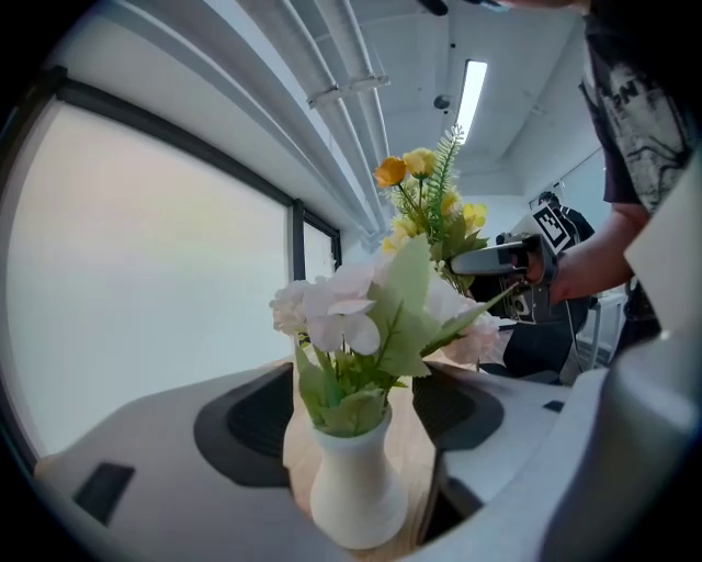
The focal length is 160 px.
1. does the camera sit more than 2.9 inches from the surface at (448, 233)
Yes
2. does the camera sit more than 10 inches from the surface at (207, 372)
Yes
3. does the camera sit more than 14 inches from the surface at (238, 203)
Yes
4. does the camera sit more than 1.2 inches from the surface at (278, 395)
Yes
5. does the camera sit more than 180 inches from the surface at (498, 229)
No
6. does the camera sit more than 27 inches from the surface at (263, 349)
Yes
